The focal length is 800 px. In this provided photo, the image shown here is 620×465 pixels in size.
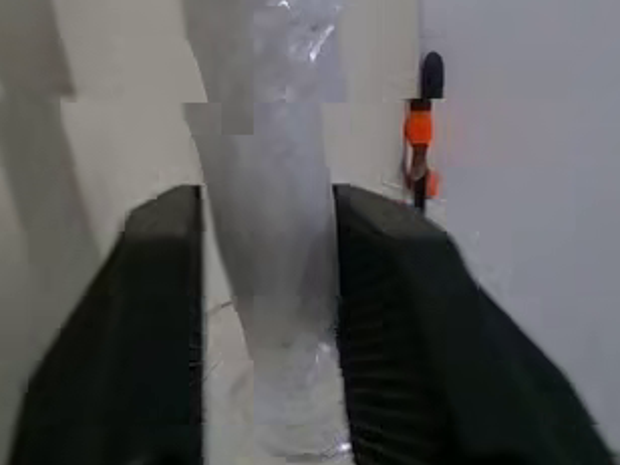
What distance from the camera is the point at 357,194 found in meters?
0.089

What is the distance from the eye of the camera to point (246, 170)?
0.277 feet

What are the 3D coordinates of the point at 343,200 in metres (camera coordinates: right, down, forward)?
(0.003, -0.004, 0.088)

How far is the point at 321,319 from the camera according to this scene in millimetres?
95

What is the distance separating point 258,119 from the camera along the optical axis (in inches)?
3.23

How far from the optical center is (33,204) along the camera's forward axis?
0.363ft

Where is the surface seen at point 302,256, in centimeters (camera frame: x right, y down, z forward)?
(-0.1, 0.3, 9.0)

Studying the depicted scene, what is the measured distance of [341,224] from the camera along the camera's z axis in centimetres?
8.8

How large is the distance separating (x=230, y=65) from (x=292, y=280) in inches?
1.00

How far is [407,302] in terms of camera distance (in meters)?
0.074

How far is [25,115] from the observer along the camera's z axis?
0.108m

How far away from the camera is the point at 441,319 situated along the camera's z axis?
7.2 centimetres

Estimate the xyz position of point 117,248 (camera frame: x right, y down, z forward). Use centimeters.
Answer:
(-1.8, 0.2, 7.5)
